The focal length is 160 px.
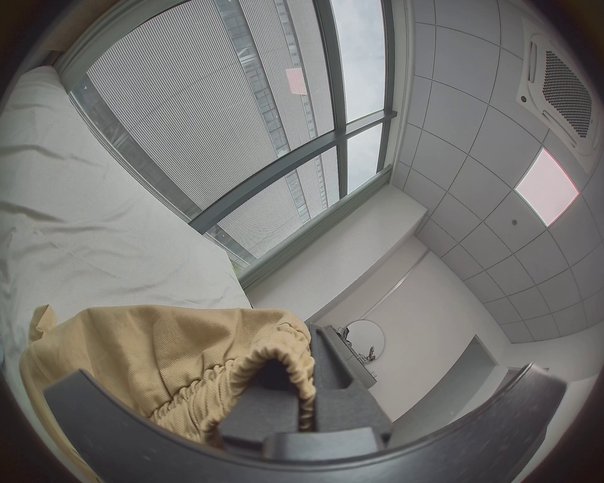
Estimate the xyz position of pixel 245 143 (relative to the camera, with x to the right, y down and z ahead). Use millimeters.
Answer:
(-431, -754, 1093)

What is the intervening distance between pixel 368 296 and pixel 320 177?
195.1cm

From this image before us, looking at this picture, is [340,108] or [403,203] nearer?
[340,108]

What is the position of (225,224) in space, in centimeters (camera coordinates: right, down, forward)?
(-69.5, -15.6, 139.6)

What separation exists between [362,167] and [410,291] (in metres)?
2.10

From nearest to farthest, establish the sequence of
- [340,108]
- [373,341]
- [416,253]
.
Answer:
[340,108]
[373,341]
[416,253]

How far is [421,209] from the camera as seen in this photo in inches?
85.66

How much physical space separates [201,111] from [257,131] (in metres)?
0.44

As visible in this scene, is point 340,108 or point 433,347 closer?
point 340,108

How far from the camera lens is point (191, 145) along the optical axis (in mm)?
858

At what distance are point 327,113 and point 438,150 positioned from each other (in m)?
1.38

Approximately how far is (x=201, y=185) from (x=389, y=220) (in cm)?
231.8

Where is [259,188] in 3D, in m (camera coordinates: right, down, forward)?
(-0.357, -0.447, 1.299)

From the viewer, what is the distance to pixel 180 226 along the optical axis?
0.92m

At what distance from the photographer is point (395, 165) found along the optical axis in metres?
2.15

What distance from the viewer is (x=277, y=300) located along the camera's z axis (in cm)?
195.1

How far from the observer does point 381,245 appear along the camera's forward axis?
205.1 cm

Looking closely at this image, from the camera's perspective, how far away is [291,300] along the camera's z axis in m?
1.93

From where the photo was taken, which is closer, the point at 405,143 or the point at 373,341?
the point at 405,143

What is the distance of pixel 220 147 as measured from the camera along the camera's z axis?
99.8 centimetres

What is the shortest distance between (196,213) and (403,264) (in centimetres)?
301.9

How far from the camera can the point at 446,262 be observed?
2304 mm

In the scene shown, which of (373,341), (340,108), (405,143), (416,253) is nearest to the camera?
(340,108)
